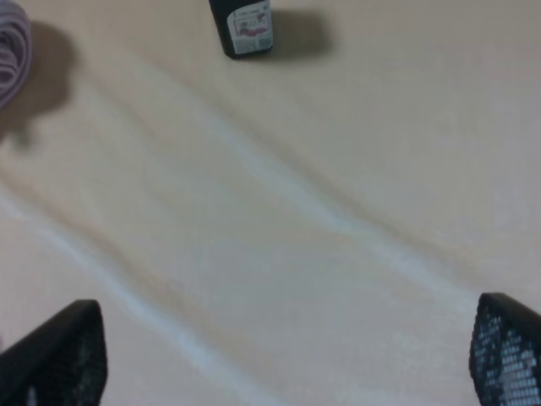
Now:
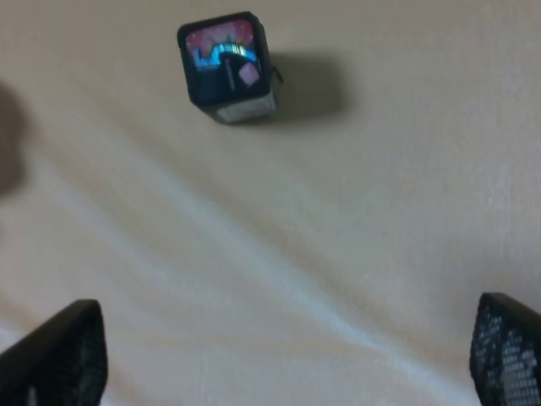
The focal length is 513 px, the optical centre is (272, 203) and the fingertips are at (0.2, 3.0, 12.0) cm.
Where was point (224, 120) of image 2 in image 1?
[231, 44]
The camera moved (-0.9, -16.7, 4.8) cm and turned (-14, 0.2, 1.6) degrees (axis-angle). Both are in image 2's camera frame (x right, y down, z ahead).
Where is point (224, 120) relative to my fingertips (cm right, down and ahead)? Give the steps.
Match in image 1: (231, 44)
Lens distortion: small
Corrected for the turn = (231, 44) rotated by (14, -0.2, -1.6) degrees = (217, -107)
Disparity in y = -107 - 120 = -227 px
Pixels from centre = -107 - 203 = -310 px
Depth = (focal length * move down - pixels from centre * move ahead) / disparity = (513 * (-16.7) - (-310) * 4.8) / (-227) = (-8567.1 - (-1488)) / (-227) = -7079.1 / (-227) = 31.2 cm
Right of the camera = (x - centre x) * depth / focal length = (224 - 272) * 31.2 / 513 = -2.9 cm
Down from the camera = (y - centre y) * depth / focal length = (120 - 203) * 31.2 / 513 = -5.0 cm
Offset = (right, down, depth) - fingertips = (-2.9, -5.0, 31.2) - (0.2, 3.0, 12.0) = (-3.1, -8.0, 19.2) cm
Between the fingers? no
